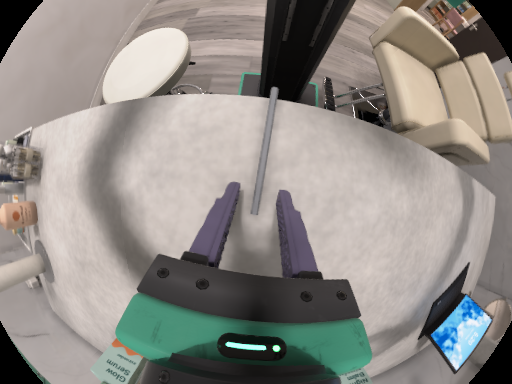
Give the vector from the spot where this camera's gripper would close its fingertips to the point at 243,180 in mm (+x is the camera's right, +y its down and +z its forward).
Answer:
(-16, -14, 20)

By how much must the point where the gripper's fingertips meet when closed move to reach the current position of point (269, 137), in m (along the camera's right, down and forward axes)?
(0.012, -0.060, 0.012)

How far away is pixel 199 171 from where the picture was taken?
0.187 meters

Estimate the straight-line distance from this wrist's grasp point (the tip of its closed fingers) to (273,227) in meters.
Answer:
0.048

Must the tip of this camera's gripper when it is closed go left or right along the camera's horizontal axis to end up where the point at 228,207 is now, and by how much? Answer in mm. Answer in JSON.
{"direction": "left", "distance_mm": 22}

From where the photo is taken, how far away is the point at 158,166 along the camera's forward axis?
185 mm

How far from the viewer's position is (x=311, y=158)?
7.43 inches

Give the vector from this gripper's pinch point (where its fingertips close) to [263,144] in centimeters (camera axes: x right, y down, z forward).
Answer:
(0.5, -5.3, 1.2)

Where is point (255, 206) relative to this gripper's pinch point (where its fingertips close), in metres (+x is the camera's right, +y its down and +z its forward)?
(-0.003, 0.014, 0.013)

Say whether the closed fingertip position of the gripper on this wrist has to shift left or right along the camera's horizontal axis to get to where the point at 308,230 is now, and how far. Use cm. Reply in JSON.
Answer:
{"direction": "right", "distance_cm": 5.9}

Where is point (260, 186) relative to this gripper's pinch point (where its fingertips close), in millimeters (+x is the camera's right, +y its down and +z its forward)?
(2, -7, 13)

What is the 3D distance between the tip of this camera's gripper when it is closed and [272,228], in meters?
0.048

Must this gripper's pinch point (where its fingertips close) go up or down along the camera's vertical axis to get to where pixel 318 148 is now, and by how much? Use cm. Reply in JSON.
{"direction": "up", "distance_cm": 5.2}

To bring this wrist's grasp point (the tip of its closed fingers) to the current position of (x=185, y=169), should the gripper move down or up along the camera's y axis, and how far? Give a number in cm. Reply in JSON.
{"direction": "up", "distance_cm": 2.7}

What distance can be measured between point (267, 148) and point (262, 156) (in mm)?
10

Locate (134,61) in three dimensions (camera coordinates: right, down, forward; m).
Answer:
(-0.411, -0.442, 0.360)

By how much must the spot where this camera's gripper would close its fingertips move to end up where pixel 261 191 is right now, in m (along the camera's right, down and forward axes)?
(0.003, -0.002, 0.015)

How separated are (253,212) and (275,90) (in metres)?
0.143

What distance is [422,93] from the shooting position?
460 mm
